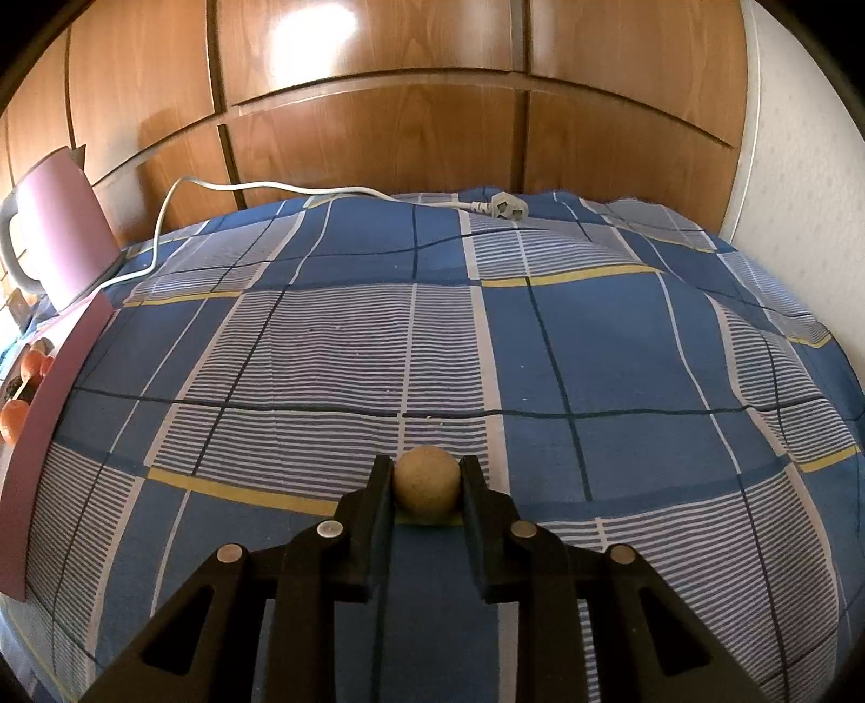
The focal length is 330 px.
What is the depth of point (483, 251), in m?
0.225
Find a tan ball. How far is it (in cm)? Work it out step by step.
Pixel: (426, 485)
Edges: (426, 445), (426, 520)
Size in pixels = 520 − 445 = 75 px
Actual size ≈ 2.5 cm
Depth = focal length × actual size / size in pixels = 330 × 2.5 / 75 = 11.0 cm
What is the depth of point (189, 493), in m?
0.113
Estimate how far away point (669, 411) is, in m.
0.139
